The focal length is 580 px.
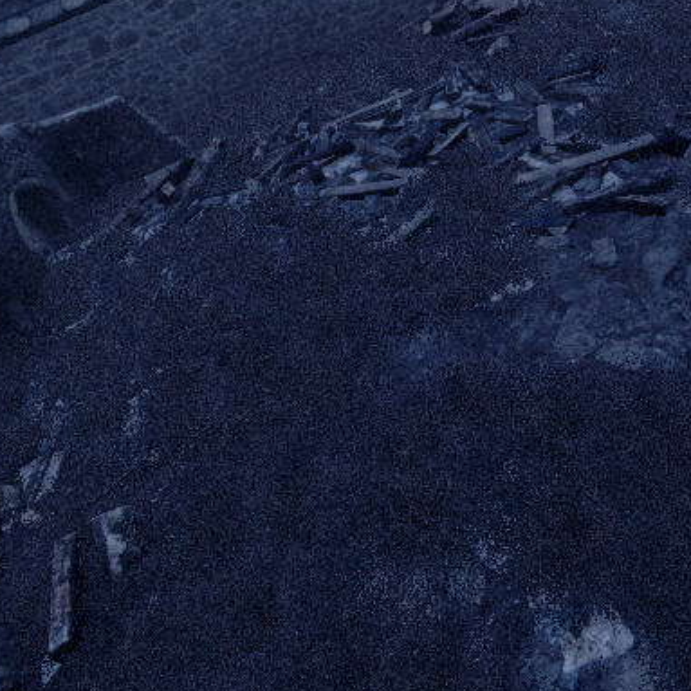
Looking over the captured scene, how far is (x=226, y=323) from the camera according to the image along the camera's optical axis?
21.9 ft

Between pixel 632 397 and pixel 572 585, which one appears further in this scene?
pixel 632 397

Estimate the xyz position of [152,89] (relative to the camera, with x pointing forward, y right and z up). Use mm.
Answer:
(12193, -3866, 5308)

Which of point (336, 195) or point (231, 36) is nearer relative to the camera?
point (336, 195)

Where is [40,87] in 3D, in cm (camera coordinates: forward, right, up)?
(1199, -586, 512)

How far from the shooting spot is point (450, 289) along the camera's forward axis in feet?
17.6

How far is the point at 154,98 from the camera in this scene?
12316mm

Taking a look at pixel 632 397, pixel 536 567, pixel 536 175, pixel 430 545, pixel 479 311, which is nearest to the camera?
pixel 536 567

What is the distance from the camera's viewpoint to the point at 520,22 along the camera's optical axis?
30.3ft

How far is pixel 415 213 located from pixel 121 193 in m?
6.00

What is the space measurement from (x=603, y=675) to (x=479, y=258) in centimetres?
361

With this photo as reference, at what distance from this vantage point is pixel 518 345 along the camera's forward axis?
16.1 feet

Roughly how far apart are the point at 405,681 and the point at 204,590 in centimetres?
154

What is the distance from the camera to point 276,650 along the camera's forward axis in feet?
12.1

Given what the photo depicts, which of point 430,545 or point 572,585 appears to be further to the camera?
point 430,545

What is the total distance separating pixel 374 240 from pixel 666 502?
411cm

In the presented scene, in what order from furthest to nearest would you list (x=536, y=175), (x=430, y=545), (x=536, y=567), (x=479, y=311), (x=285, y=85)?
(x=285, y=85)
(x=536, y=175)
(x=479, y=311)
(x=430, y=545)
(x=536, y=567)

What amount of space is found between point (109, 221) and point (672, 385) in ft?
30.4

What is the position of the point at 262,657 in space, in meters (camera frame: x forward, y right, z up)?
(3.73, -0.45, -1.83)

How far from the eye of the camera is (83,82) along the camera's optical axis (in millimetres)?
11994

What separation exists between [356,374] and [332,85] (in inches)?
286

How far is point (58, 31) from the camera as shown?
11.4m

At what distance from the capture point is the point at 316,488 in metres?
4.43
